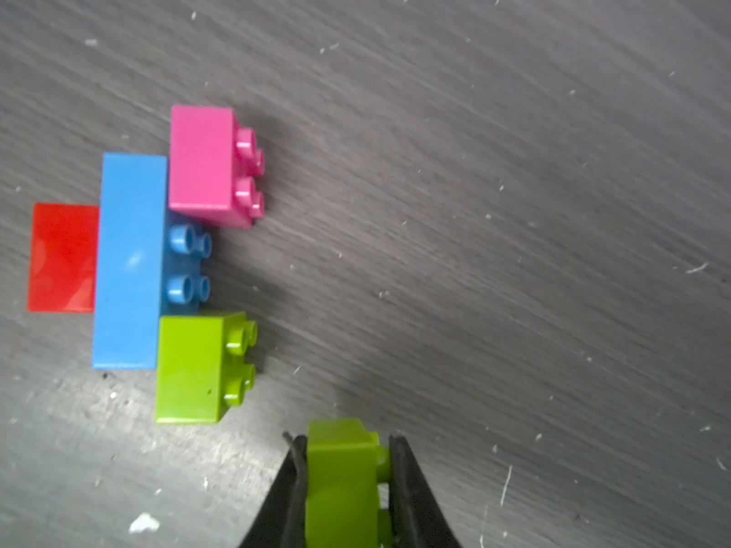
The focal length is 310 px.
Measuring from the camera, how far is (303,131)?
13.2cm

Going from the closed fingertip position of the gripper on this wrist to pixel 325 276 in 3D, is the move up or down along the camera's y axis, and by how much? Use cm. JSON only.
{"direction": "up", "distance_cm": 5.0}

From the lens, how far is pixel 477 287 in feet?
0.445

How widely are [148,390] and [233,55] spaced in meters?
0.134

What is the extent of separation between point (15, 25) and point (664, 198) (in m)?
0.291

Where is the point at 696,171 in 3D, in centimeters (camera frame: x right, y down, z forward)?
(15.8, -4.5, 14.8)

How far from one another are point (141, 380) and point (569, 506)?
0.618 feet

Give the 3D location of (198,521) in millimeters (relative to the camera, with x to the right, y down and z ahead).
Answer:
(-66, 92, 121)

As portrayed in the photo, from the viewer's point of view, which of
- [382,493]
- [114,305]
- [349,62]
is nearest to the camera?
[114,305]

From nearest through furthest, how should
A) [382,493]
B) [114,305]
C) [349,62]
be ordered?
1. [114,305]
2. [382,493]
3. [349,62]

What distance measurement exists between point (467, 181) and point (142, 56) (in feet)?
0.480

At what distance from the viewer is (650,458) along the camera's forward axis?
14.0cm

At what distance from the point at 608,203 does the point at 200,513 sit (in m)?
0.215

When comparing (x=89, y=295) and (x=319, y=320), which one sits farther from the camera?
(x=319, y=320)

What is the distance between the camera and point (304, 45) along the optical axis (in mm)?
134

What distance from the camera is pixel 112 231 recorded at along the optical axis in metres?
0.092

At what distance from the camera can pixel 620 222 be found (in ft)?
0.471

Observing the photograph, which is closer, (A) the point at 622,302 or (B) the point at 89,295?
(B) the point at 89,295

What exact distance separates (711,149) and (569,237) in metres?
0.084

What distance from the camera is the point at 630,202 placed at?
0.144 meters

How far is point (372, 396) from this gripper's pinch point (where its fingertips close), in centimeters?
3.5

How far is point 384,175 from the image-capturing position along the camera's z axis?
0.440 feet

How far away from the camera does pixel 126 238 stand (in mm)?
92

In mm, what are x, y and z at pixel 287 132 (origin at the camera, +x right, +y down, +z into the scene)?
(-34, -56, 131)

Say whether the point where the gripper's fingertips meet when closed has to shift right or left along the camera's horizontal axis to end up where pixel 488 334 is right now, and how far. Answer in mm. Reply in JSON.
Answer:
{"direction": "right", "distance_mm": 55}

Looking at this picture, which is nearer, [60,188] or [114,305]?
[114,305]

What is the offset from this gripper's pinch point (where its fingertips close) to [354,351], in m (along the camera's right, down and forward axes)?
(-0.004, -0.021, 0.035)
